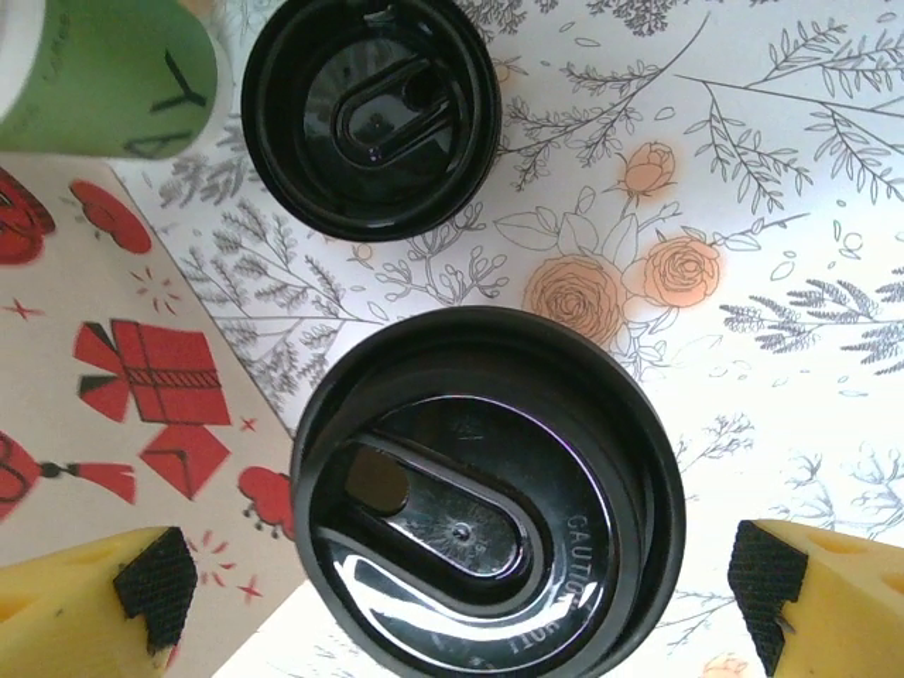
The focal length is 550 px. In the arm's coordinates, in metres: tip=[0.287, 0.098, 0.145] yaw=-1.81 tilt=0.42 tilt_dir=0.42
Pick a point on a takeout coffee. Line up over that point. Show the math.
Takeout coffee: pixel (483, 488)
Spot straight below the gripper: (488, 500)
Gap right in the image ≈ -0.001 m
Gap up in the image ≈ 0.002 m
Image right, in the arm's axes = (cos(yaw), sin(yaw)) = (cos(-1.81), sin(-1.81)) = (-0.237, -0.972)
Image up, in the arm's axes = (-sin(yaw), cos(yaw)) = (0.972, -0.237)
Move = gap right × image right + gap up × image up = -0.001 × (-0.237, -0.972) + 0.002 × (0.972, -0.237) = (0.002, 0.000) m
Target = tip + move = (0.287, 0.098) + (0.002, 0.000) = (0.289, 0.098) m
Distance to move = √(0.002² + 0.000²) = 0.002 m
Lined up before moving (within 0.02 m)? 0.002 < 0.02, so yes
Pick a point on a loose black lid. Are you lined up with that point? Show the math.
Loose black lid: pixel (370, 113)
Spot straight below the gripper: (488, 500)
Gap right in the image ≈ -0.063 m
Gap up in the image ≈ 0.107 m
Image right, in the arm's axes = (cos(yaw), sin(yaw)) = (cos(-1.81), sin(-1.81)) = (-0.237, -0.972)
Image up, in the arm's axes = (-sin(yaw), cos(yaw)) = (0.972, -0.237)
Move = gap right × image right + gap up × image up = -0.063 × (-0.237, -0.972) + 0.107 × (0.972, -0.237) = (0.119, 0.036) m
Target = tip + move = (0.287, 0.098) + (0.119, 0.036) = (0.406, 0.134) m
Distance to move = √(0.119² + 0.036²) = 0.124 m
Lined up (within 0.02 m)? 0.124 ≥ 0.02, so no
